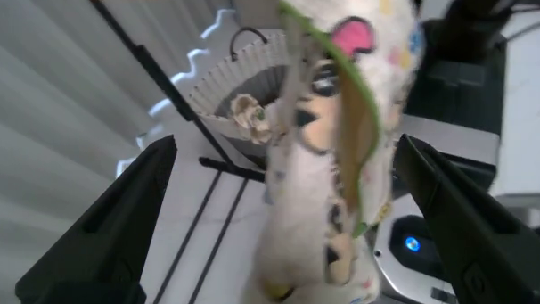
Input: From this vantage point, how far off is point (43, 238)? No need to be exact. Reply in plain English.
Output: Measured from the camera, point (43, 238) is 116 cm away.
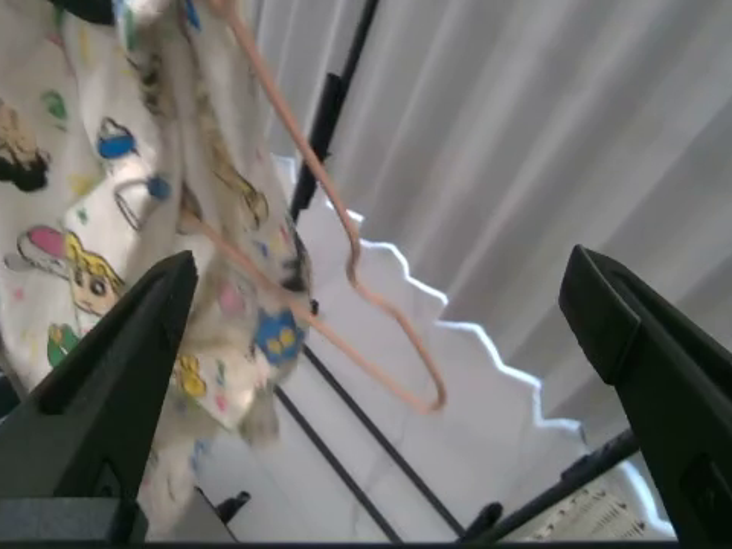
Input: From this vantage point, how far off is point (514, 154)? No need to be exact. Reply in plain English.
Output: Measured from the camera, point (514, 154) is 131 cm away.
